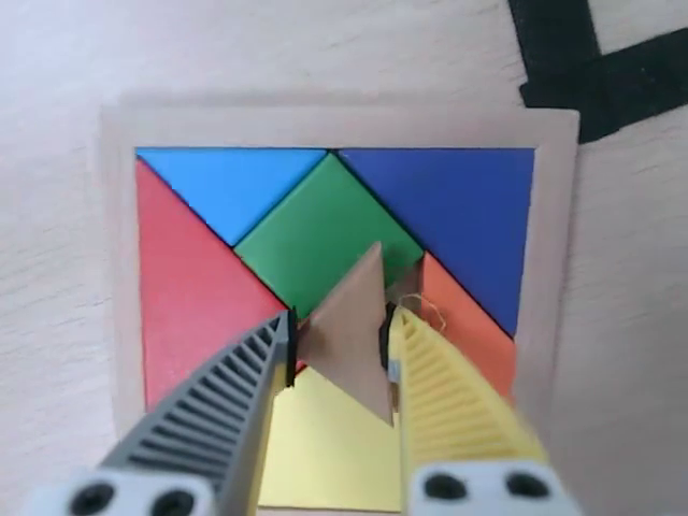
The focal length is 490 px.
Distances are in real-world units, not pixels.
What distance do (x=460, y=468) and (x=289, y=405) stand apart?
0.068m

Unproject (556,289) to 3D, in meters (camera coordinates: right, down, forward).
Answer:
(0.061, 0.010, 0.133)

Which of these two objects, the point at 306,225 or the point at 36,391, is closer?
the point at 306,225

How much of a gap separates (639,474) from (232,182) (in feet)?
0.474

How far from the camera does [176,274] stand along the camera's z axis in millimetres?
130

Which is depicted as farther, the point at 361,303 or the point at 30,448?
the point at 30,448

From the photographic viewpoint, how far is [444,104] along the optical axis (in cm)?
12.7

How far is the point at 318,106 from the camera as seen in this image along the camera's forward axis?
0.127 metres

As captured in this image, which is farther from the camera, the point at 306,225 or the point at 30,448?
the point at 30,448

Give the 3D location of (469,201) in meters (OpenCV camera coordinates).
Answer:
(0.035, -0.013, 0.124)

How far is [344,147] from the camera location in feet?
0.409

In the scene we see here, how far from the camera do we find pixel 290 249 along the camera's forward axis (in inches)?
4.92

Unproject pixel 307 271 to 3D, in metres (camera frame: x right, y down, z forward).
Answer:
(-0.006, 0.005, 0.126)

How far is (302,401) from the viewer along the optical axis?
13.5 centimetres

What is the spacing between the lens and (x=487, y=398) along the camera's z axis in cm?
9.4

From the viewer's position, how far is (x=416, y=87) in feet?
0.415

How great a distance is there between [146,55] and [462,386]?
4.40 inches

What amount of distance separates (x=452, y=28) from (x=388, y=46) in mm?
16

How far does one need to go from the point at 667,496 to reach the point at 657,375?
3.9 cm

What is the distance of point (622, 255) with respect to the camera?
0.438ft
